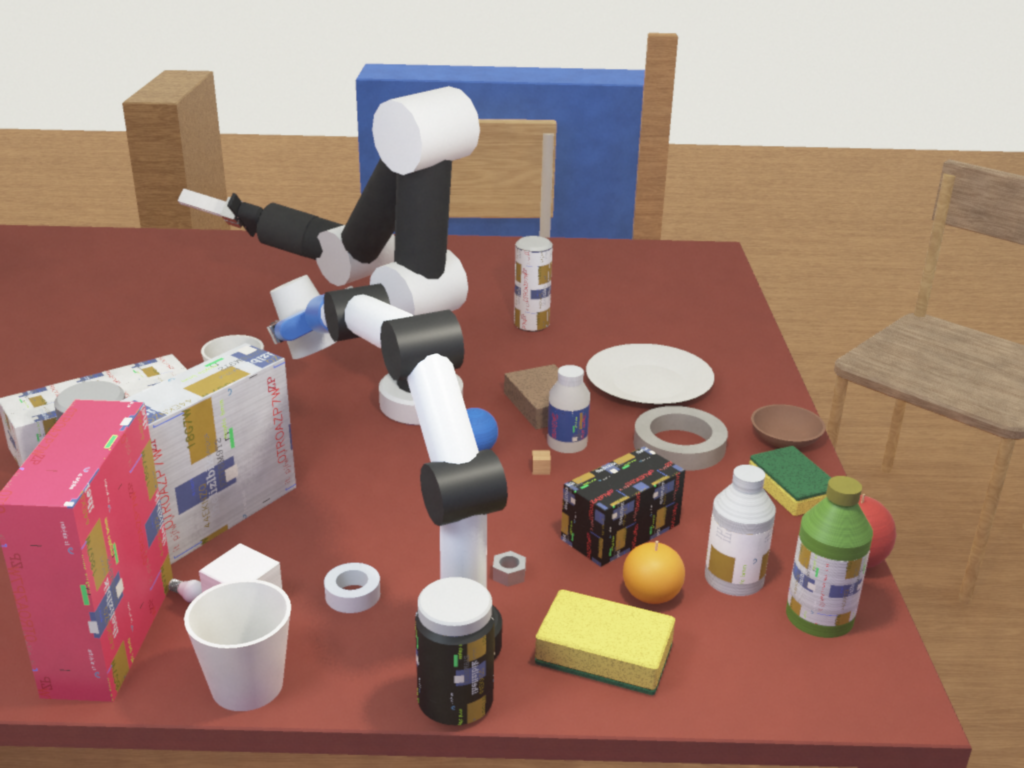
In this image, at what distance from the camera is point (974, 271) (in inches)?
165.66

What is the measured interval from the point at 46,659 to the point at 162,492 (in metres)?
0.20

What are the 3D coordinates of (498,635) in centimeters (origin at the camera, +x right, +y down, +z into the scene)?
(-1.2, 23.0, 100.3)

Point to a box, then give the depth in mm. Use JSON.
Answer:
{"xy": [86, 548], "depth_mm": 890}

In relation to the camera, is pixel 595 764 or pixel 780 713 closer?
pixel 780 713

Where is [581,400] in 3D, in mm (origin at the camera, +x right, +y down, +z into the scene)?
(83, 20, 1305)

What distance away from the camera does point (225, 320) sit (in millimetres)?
1645

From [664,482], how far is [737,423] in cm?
28.4

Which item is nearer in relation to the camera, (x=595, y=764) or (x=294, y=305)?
(x=294, y=305)

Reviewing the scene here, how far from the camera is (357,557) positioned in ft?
3.76

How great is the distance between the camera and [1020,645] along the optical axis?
7.723ft

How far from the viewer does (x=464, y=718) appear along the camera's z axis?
93.4 cm

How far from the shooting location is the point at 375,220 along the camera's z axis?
4.677 feet

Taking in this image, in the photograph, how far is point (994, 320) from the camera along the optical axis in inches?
150.25

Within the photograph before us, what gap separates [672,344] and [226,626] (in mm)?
835

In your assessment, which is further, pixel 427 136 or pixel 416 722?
pixel 427 136

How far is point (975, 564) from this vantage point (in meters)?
2.42

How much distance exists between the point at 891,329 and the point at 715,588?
1.74m
